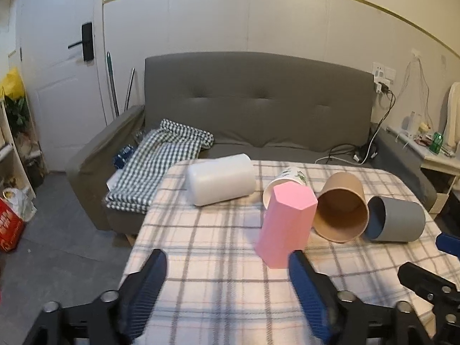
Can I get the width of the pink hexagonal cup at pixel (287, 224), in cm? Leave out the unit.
5.6
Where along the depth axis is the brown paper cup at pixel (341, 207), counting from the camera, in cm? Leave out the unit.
33.4
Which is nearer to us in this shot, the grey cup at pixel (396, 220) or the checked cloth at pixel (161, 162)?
grey cup
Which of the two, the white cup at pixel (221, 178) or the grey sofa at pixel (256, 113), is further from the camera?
grey sofa
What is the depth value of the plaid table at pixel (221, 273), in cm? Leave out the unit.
25.3
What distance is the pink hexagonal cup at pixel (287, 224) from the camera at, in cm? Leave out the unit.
22.2
